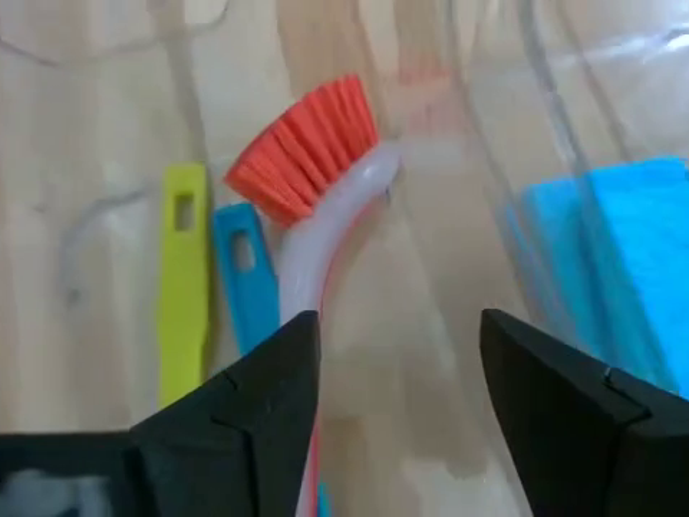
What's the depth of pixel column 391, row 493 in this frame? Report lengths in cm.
17.9
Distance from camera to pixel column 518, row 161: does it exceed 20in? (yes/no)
no
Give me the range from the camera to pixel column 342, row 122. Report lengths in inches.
7.5
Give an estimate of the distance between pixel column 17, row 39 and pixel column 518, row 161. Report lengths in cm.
25.1
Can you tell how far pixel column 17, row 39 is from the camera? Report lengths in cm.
23.6
